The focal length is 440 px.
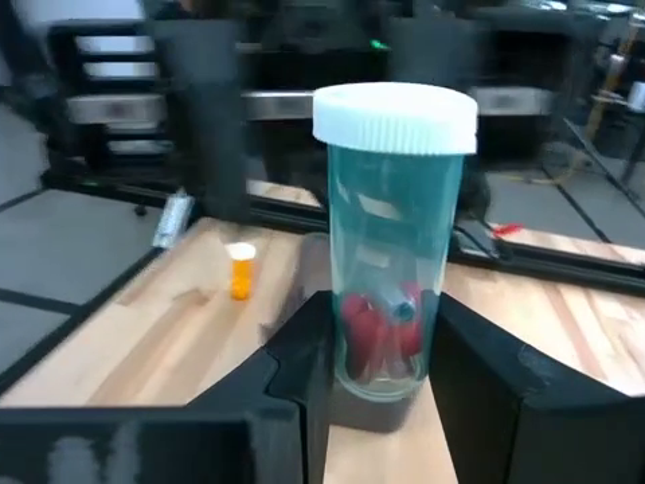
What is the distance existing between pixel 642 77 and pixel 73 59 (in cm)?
491.9

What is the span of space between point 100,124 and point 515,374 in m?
0.156

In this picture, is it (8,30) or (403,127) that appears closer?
(403,127)

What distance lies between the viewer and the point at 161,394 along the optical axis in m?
0.376

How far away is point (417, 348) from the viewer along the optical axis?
9.0cm

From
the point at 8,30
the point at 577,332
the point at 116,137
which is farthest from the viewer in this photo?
the point at 8,30

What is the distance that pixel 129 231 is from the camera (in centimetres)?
237.0

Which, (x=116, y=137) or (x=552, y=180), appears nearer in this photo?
(x=116, y=137)

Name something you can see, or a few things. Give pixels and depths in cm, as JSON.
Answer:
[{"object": "white-capped medicine bottle", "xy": [391, 242], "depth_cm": 7.9}]

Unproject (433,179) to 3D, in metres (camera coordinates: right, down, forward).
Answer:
(0.019, -0.011, 0.074)

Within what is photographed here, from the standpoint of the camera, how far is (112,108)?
15.2 cm

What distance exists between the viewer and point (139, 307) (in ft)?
1.565

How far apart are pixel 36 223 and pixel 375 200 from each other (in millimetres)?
2715

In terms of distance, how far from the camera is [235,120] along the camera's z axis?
120mm

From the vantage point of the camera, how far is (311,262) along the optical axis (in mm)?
495

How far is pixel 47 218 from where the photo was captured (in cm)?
241.5

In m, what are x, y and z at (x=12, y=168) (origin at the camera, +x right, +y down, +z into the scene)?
(-2.029, -0.481, 2.956)

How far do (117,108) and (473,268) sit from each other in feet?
1.875
